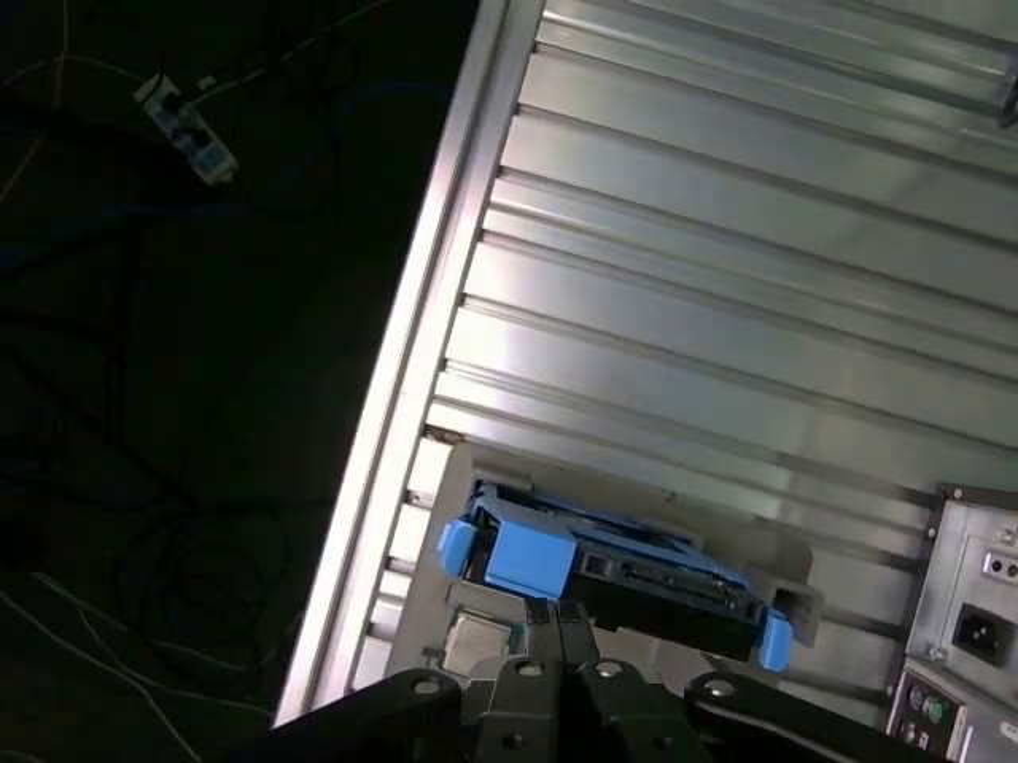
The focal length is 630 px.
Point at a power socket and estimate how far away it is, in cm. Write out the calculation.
Pixel: (971, 614)
Endpoints: (974, 653), (990, 614)
Size in pixels = √((990 - 974)² + (653 - 614)²) = 42 px
Physical size ≈ 2.2 cm
Distance = focal length × physical size / size in pixels = 630 × 2.2 / 42 = 33.0 cm
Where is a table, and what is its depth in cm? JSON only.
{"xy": [716, 240], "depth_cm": 37.1}
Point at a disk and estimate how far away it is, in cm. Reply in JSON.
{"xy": [637, 580], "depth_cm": 21.1}
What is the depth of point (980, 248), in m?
0.37
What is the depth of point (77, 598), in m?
1.18
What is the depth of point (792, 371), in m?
0.37
